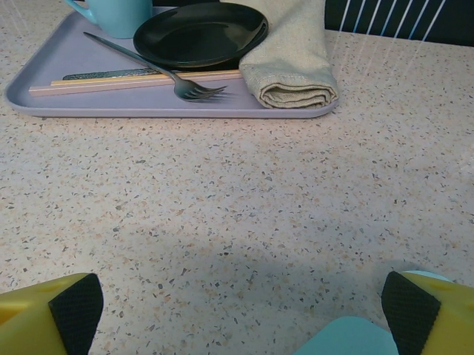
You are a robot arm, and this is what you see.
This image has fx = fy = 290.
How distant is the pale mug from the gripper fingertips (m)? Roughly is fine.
0.35
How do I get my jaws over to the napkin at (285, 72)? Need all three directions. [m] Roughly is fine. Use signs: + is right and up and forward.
[0.04, 0.05, 0.20]
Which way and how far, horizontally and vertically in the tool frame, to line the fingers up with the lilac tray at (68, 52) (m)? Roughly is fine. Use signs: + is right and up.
[-0.19, 0.06]
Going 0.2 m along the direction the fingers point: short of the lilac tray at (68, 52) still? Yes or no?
yes
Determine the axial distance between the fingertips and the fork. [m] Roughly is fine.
0.22
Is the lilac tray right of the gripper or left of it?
left
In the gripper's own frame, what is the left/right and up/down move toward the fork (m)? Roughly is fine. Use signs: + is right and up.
[-0.05, 0.03]
